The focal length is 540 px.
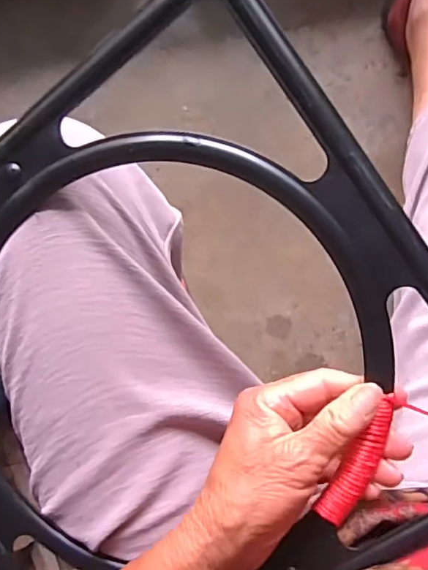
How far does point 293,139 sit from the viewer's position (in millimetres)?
850

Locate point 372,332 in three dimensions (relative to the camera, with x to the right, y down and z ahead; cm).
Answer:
(8.6, 2.8, 29.7)

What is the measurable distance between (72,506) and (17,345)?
0.104 metres

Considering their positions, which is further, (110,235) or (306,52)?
(306,52)

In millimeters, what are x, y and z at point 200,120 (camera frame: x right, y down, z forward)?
(-22, -240, 859)

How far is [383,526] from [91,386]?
0.605ft

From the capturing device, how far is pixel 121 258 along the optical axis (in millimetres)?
332

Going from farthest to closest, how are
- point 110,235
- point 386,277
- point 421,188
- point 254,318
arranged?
point 254,318 > point 421,188 > point 110,235 > point 386,277

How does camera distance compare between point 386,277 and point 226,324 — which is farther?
point 226,324

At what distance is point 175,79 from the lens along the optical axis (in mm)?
870

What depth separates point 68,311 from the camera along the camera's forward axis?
31.8cm

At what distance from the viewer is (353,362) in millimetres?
775

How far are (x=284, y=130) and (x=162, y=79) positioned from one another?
20.0 centimetres

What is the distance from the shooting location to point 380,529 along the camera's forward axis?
29.1cm

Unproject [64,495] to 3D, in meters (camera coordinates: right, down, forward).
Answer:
(-0.091, 0.130, 0.316)

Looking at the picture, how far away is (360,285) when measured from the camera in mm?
296

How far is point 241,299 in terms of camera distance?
80.4 cm

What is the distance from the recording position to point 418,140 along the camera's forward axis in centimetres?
66.2

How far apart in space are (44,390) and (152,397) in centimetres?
6.4

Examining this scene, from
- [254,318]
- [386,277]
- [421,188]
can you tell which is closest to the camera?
[386,277]

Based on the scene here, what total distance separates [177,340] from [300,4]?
70.4 cm

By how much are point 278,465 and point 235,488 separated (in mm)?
26
